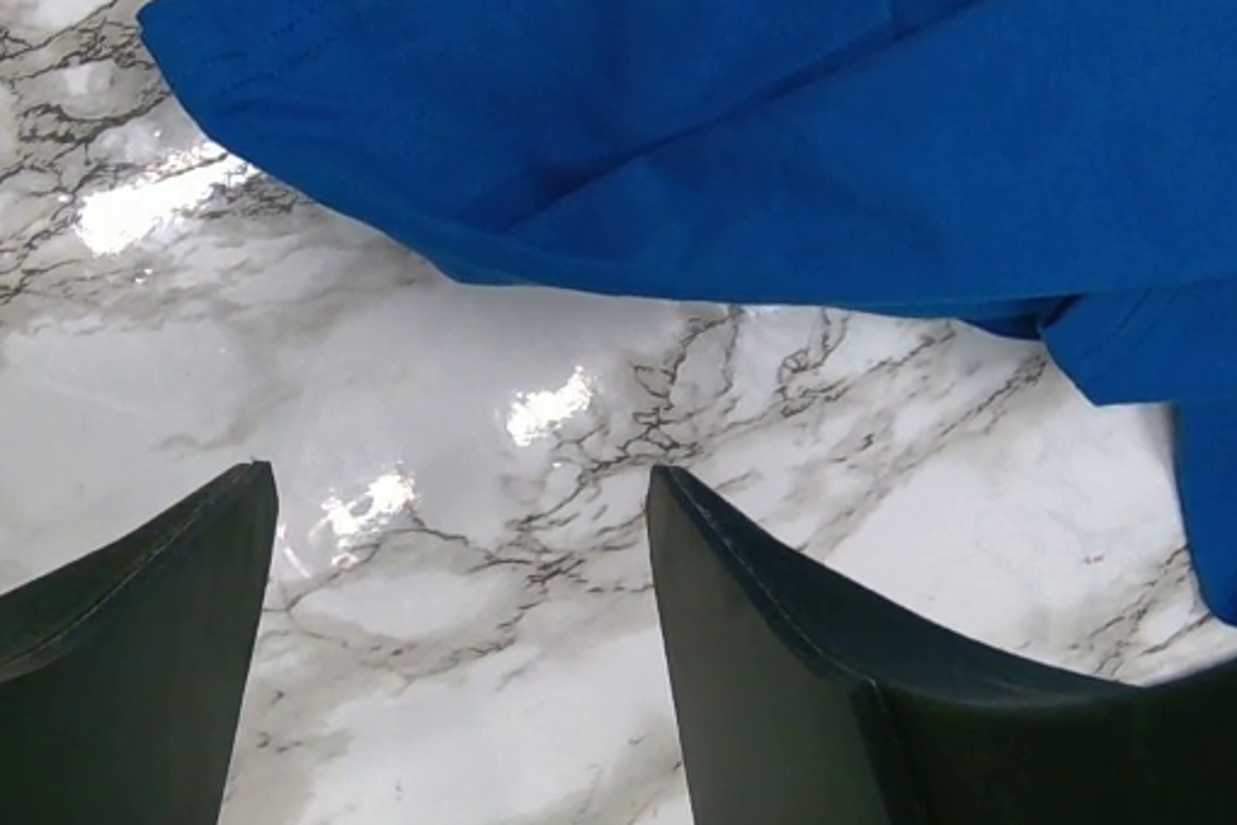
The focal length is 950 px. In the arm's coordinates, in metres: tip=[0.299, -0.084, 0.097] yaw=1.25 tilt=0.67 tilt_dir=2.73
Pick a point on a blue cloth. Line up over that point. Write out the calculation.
Blue cloth: at (755, 40)
Going straight down, the gripper lands at: (450, 376)
Error right in the picture ≈ 0.064 m
Error up in the picture ≈ 0.076 m
Picture right, in the arm's axes = (cos(yaw), sin(yaw)) = (cos(1.25), sin(1.25)) = (0.315, 0.949)
Picture up, in the arm's axes = (-sin(yaw), cos(yaw)) = (-0.949, 0.315)
Move = error right · picture right + error up · picture up = 0.064 · (0.315, 0.949) + 0.076 · (-0.949, 0.315) = (-0.052, 0.085) m
Target = tip + move = (0.299, -0.084) + (-0.052, 0.085) = (0.247, 0.001) m
Length of the move = √((-0.052)² + 0.085²) = 0.100 m
Lined up before moving (within 0.02 m)? 0.100 ≥ 0.02, so no
